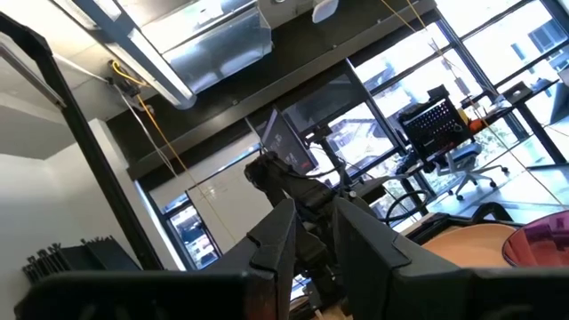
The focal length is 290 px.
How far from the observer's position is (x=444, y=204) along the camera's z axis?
353.2 centimetres

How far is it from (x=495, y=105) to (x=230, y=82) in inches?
110.25

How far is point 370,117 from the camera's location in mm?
3587

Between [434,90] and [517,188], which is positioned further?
[517,188]

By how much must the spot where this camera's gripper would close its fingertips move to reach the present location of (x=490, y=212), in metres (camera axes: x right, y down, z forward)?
(0.449, 0.101, 0.545)

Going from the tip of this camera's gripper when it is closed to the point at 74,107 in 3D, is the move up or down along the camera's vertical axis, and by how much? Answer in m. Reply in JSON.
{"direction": "up", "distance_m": 0.157}

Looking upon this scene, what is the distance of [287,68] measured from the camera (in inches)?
140.89

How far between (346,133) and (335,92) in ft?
1.787

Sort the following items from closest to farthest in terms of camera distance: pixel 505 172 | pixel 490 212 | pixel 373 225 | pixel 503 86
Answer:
pixel 373 225 < pixel 490 212 < pixel 505 172 < pixel 503 86

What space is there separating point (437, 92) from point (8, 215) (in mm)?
3649

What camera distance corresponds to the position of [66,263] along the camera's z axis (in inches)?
87.48

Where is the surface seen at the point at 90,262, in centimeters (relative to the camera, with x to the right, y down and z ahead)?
(-168.6, 87.1, 241.3)

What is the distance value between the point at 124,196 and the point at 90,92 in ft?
9.033

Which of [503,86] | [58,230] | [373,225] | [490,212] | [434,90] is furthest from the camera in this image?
[503,86]

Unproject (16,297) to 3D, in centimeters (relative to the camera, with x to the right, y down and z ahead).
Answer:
(-187.8, 94.6, 196.9)

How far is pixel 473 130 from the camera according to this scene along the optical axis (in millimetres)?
2428

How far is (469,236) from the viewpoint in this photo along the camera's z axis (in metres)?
0.650

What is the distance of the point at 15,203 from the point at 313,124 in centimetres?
300.6

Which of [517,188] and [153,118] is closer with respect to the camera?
[517,188]

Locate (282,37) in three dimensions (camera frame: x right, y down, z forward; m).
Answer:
(-0.092, -1.535, 3.620)

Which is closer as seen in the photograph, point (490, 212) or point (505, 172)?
point (490, 212)

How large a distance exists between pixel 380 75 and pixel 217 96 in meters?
2.069

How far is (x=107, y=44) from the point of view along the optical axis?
5.633 feet

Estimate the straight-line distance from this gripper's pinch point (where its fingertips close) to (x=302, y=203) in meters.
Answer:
0.439

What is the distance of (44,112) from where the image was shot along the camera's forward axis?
266.7 cm

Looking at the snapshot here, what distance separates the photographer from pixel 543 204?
229.8 centimetres

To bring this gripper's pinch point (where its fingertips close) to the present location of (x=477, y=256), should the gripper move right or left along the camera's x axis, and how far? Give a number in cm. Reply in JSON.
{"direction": "right", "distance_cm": 35.9}
